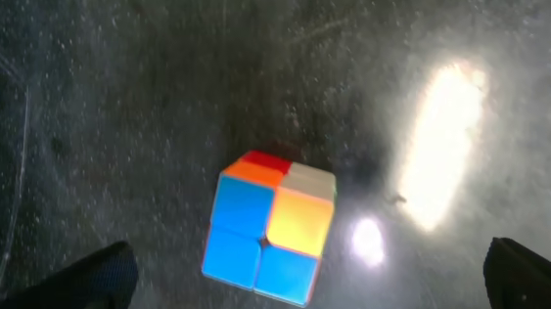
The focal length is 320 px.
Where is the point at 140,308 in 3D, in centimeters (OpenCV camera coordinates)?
(-9.1, 10.5, 22.1)

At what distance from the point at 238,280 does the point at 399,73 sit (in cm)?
13.1

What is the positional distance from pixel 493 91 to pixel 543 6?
4.5 cm

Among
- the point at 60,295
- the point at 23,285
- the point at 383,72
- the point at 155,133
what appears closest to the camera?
the point at 60,295

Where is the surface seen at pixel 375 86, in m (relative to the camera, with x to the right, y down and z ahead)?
(0.054, -0.036, 0.169)

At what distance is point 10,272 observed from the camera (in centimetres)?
23.5

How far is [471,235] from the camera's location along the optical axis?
0.174m

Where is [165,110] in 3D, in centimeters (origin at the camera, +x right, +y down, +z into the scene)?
(-6.5, -2.6, 19.2)

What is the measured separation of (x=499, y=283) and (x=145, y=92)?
18.9 cm

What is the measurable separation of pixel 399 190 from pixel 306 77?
8.1cm

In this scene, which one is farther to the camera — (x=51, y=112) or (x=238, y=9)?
(x=51, y=112)

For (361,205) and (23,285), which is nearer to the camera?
(361,205)

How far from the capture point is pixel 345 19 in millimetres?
166

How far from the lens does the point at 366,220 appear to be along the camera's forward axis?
18.3 centimetres

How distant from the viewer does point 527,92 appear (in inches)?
6.15

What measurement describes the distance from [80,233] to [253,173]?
0.480 feet

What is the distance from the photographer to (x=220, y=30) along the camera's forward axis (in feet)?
0.585

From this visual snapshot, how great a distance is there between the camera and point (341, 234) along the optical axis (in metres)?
0.187

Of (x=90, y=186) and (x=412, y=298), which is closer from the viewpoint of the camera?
(x=412, y=298)

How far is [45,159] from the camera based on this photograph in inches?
8.41

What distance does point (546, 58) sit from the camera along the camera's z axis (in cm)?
15.2

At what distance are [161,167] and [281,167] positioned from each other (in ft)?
0.262

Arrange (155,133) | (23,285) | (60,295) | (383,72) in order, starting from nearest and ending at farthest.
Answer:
(60,295)
(383,72)
(155,133)
(23,285)
